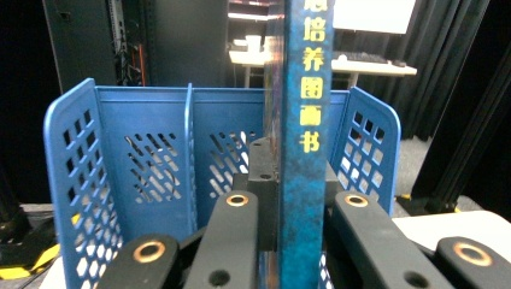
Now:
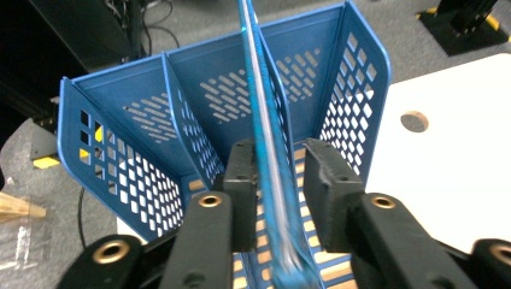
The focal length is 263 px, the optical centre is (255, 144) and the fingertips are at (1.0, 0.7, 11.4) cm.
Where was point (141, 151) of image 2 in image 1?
[118, 212]
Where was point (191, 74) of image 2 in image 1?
[206, 119]
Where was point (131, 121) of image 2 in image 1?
[125, 159]
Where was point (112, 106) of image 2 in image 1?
[115, 131]
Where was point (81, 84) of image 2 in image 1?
[100, 93]
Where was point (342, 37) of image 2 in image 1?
[347, 119]
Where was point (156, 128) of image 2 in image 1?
[145, 178]
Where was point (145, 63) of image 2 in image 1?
[170, 91]
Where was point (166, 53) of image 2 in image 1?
[193, 88]
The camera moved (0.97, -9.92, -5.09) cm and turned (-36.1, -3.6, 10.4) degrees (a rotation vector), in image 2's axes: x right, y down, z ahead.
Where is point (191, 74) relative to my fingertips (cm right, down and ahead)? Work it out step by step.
Same point in image 1: (206, 119)
Lens distortion: small
With the camera's turn undone = (206, 119) rotated by (36.1, 3.6, -10.4) degrees = (188, -73)
Disparity in y = -73 − 74 = -147 px
Pixels from centre = -73 − 144 = -217 px
Depth = (focal length × move down − pixels from centre × move ahead) ÷ disparity = (263 × (-9.92) − (-217) × (-5.09)) ÷ (-147) = (-2608.96 − 1104.53) ÷ (-147) = -3713.49 ÷ (-147) = 25.3 cm
Right of the camera = (x − centre x) × depth ÷ focal length = (191 − 255) × 25.3 ÷ 263 = -6.2 cm
Down from the camera = (y − centre y) × depth ÷ focal length = (74 − 144) × 25.3 ÷ 263 = -6.7 cm
From the fingertips = (right, down, depth) − fingertips = (-6.2, -6.7, 25.3) − (1.0, 0.7, 11.4) = (-7.2, -7.4, 13.9) cm
Would the fingertips close on that exact spot? no
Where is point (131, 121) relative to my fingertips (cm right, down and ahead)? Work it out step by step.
Same point in image 1: (125, 159)
Lens distortion: small
With the camera's turn undone = (125, 159) rotated by (36.1, 3.6, -10.4) degrees = (117, 5)
Disparity in y = 5 − 121 = -116 px
Pixels from centre = 5 − 144 = -139 px
Depth = (focal length × move down − pixels from centre × move ahead) ÷ disparity = (263 × (-9.92) − (-139) × (-5.09)) ÷ (-116) = (-2608.96 − 707.51) ÷ (-116) = -3316.47 ÷ (-116) = 28.6 cm
Right of the camera ≈ -13.6 cm
Down from the camera ≈ -2.6 cm
From the fingertips = (right, down, depth) − fingertips = (-13.6, -2.6, 28.6) − (1.0, 0.7, 11.4) = (-14.6, -3.3, 17.2) cm
Would the fingertips close on that exact spot? no
